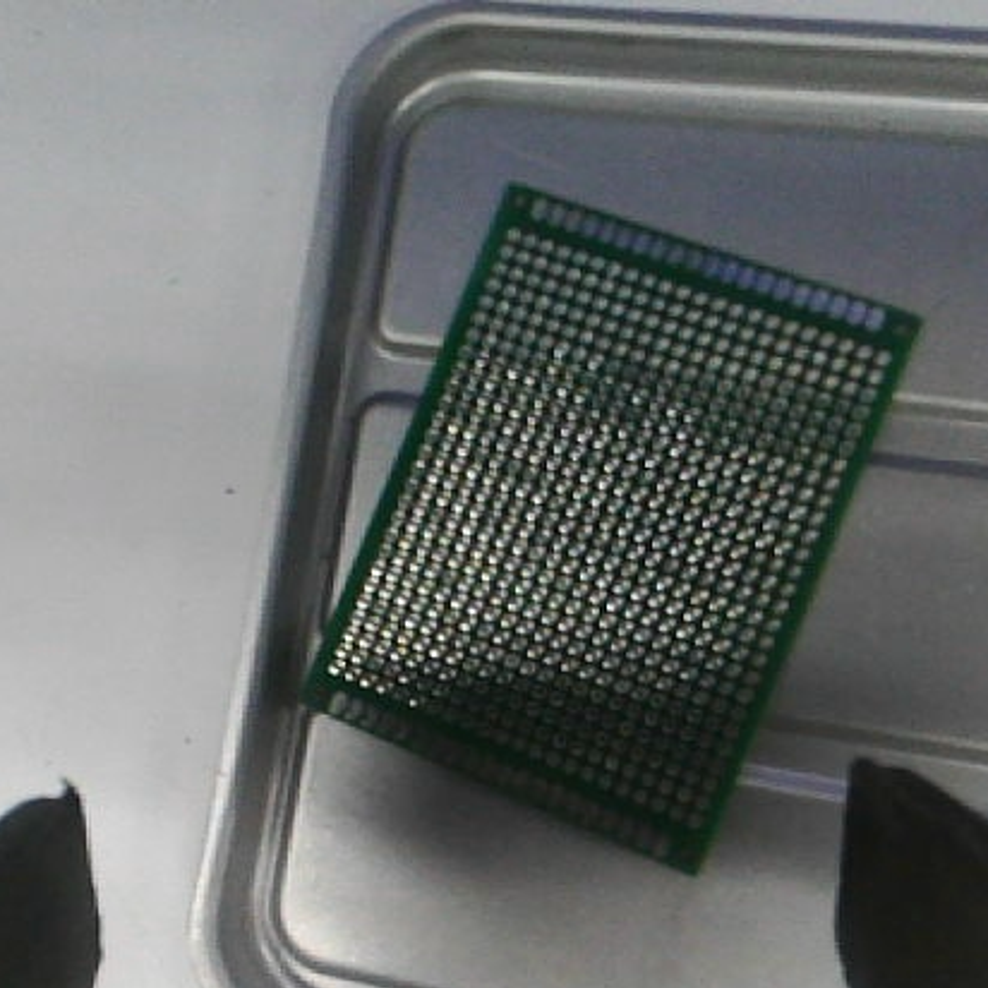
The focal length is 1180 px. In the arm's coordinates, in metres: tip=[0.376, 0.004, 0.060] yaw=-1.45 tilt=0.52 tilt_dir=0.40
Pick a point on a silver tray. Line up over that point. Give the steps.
Silver tray: at (406, 929)
Where the gripper would land: (526, 825)
Gap right in the picture ≈ -0.018 m
Gap up in the picture ≈ -0.014 m
Picture right, in the arm's axes = (cos(yaw), sin(yaw)) = (cos(-1.45), sin(-1.45)) = (0.121, -0.993)
Picture up, in the arm's axes = (-sin(yaw), cos(yaw)) = (0.993, 0.121)
Move = gap right * picture right + gap up * picture up = -0.018 * (0.121, -0.993) + (-0.014) * (0.993, 0.121) = (-0.016, 0.016) m
New position = tip + move = (0.376, 0.004) + (-0.016, 0.016) = (0.360, 0.020) m
Distance to move = sqrt((-0.016)^2 + 0.016^2) = 0.023 m
Lined up to begin with (within 0.02 m)? 0.023 >= 0.02, so no
